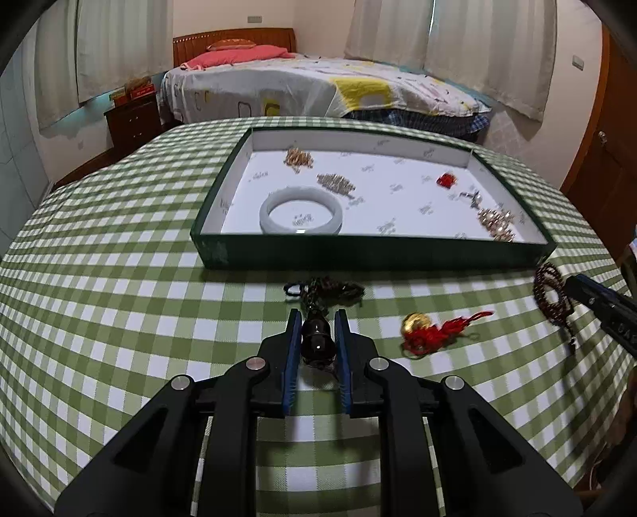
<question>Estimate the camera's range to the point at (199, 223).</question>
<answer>About 0.152 meters.</answer>
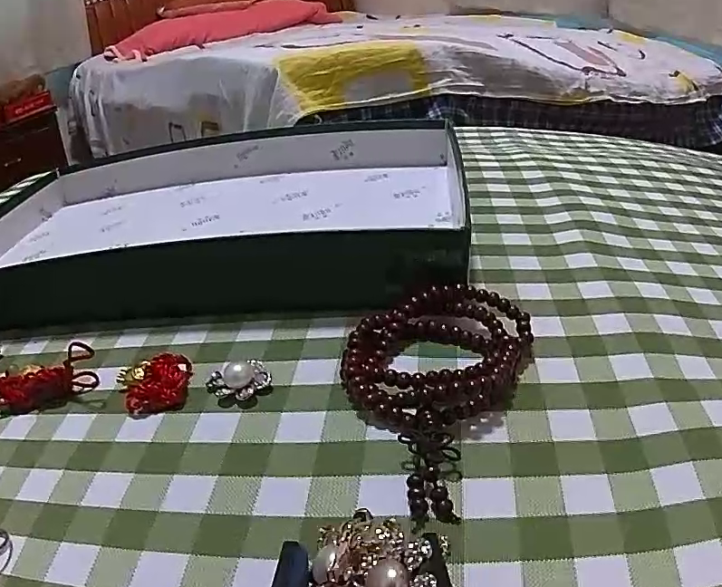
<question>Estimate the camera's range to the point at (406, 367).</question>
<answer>About 0.195 meters.</answer>
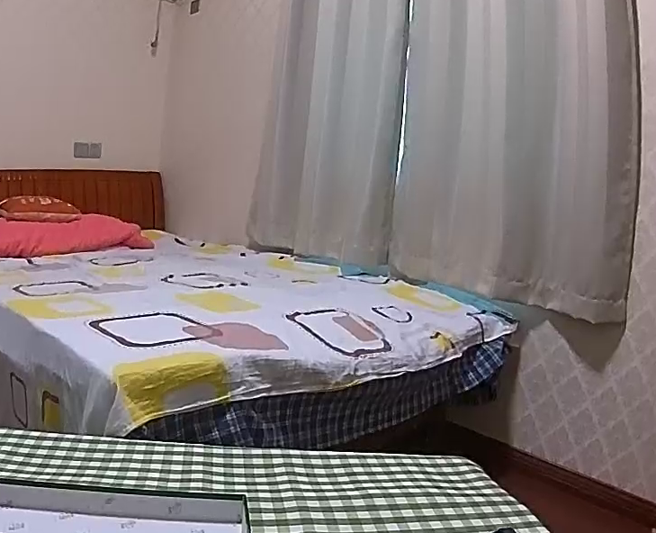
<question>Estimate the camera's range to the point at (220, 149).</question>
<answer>About 2.910 meters.</answer>
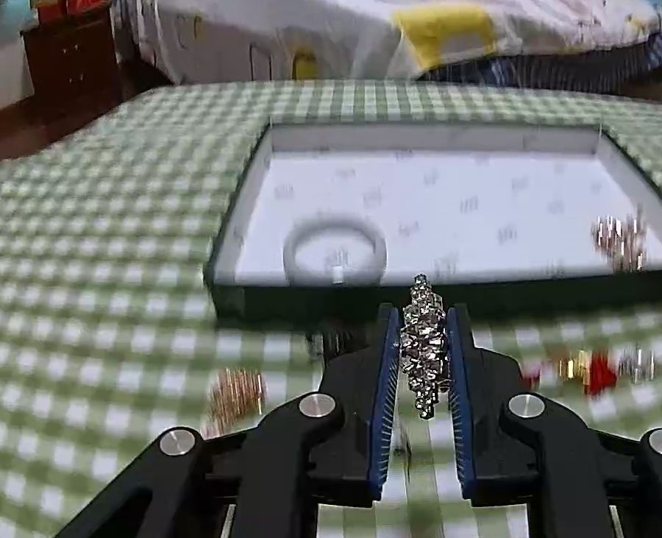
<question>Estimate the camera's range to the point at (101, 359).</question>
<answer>About 0.253 meters.</answer>
